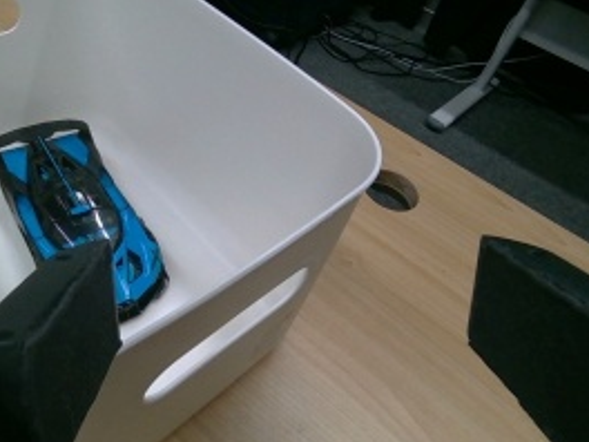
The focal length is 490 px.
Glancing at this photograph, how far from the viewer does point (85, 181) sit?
292 mm

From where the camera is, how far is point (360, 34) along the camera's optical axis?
204.6 cm

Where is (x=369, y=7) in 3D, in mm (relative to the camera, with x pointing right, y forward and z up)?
(323, 2177, 936)

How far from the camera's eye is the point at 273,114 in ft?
0.804

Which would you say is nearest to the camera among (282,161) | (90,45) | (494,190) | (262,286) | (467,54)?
(262,286)

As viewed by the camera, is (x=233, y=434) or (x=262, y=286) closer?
(x=262, y=286)

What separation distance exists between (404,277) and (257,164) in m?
0.151

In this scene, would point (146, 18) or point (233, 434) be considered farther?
point (146, 18)

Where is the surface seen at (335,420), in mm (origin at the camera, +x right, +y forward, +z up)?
(23, 275, -113)

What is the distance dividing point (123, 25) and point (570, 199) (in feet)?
5.481

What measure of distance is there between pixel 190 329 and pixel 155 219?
0.195m

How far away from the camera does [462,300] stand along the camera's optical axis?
35.6cm

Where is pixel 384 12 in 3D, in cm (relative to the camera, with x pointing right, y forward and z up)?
(38.7, 215.5, 90.5)

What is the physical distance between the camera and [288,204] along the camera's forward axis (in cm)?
26.3

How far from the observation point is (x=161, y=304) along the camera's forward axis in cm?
28.1

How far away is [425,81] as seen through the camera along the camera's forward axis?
192.9 cm

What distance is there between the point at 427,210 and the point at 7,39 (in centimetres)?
32.6

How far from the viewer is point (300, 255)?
0.175 m

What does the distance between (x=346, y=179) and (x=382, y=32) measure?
81.01 inches

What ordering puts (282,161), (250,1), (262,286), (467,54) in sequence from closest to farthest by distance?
(262,286), (282,161), (250,1), (467,54)

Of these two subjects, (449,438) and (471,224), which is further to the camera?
(471,224)

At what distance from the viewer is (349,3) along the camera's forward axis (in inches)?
83.09

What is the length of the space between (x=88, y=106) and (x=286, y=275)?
0.240 m
